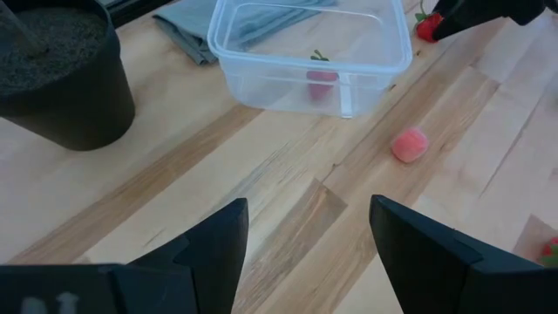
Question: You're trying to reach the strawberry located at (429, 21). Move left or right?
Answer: right

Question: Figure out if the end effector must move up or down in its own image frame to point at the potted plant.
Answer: up

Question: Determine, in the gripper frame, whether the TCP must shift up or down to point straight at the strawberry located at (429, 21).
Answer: up

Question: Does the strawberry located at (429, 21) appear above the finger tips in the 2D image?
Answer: yes

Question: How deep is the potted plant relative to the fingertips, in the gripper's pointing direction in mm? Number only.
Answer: 112

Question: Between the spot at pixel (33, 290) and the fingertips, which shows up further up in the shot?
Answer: the fingertips

